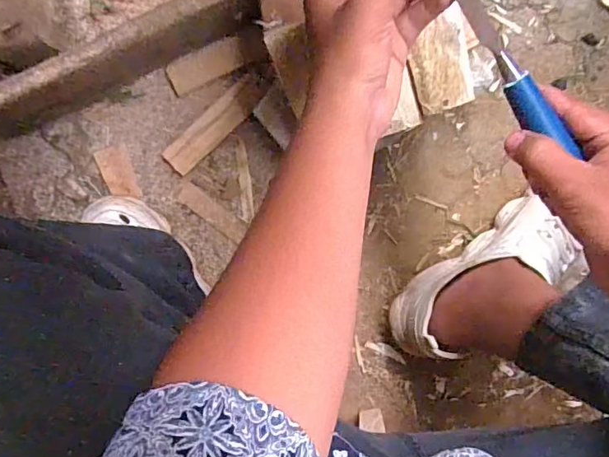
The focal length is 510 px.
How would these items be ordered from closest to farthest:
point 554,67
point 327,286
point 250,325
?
point 250,325, point 327,286, point 554,67

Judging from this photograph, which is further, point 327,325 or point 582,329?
point 582,329

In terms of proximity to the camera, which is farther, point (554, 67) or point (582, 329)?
point (554, 67)

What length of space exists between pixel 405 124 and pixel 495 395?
14.54 inches

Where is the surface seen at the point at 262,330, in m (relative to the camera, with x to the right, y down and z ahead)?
(-0.020, 0.050, 0.248)

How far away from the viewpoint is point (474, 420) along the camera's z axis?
24.15 inches

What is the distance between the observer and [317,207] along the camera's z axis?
29.5 centimetres

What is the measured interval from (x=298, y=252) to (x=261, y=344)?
0.055 meters

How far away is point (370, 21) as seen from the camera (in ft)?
1.048

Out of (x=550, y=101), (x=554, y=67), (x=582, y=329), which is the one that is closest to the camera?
(x=550, y=101)

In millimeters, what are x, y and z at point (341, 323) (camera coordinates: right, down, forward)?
(20, 52, 278)

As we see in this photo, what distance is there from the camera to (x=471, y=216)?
593 mm

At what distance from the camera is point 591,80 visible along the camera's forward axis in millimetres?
583

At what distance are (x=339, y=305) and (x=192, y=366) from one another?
0.278ft

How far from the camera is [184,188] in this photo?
595 millimetres

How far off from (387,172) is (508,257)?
171mm

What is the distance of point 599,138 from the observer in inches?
12.71

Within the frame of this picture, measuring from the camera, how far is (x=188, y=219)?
0.603 m

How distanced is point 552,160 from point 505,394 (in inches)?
16.08

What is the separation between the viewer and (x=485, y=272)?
0.506 meters

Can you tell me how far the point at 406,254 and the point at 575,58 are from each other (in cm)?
29.3

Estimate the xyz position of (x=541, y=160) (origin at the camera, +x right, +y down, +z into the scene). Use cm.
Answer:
(14.9, -4.2, 31.6)

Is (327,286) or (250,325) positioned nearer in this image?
(250,325)
